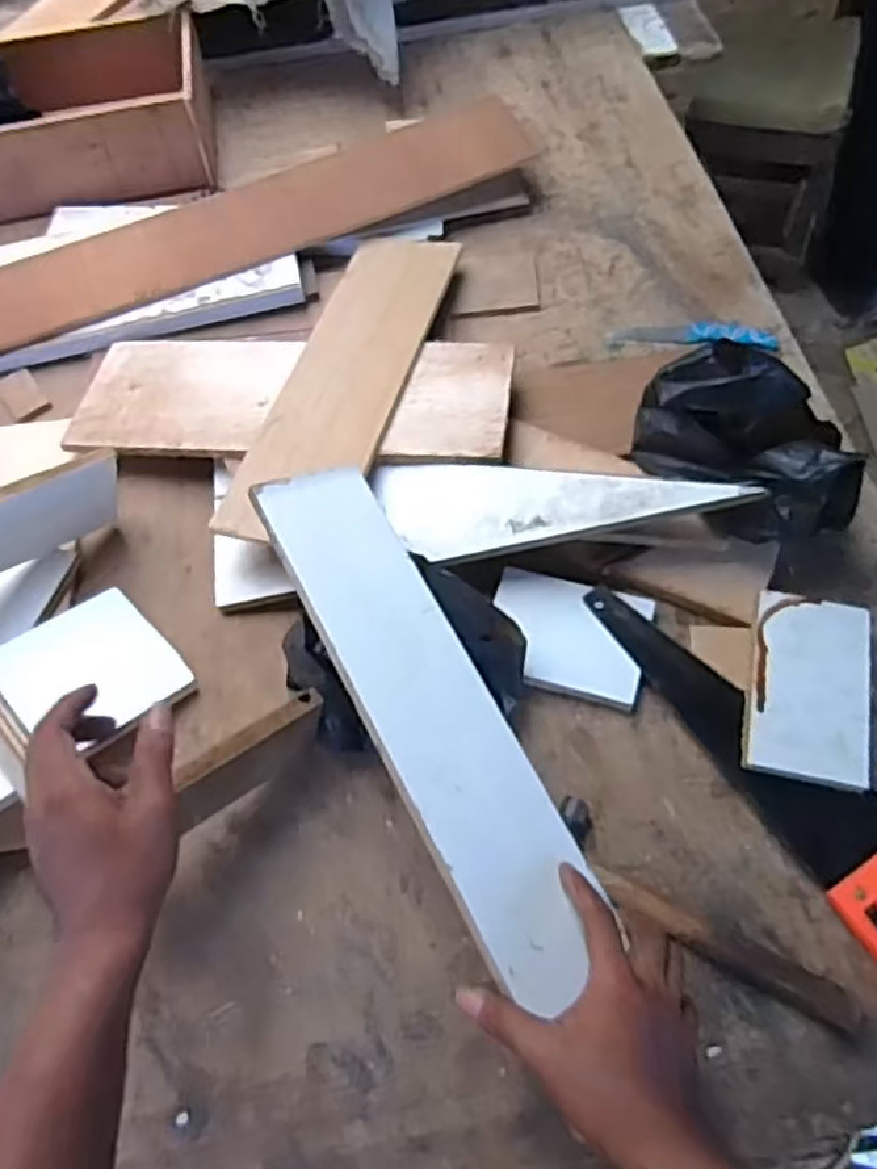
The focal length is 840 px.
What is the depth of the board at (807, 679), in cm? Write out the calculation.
Edge pixels: (807, 599), (807, 784)
Actual size ≈ 15.8 cm
Apparent size = 784 - 599 = 185 px
Distance from the camera = focal length · actual size / apparent size = 840 · 15.8 / 185 = 71.7 cm
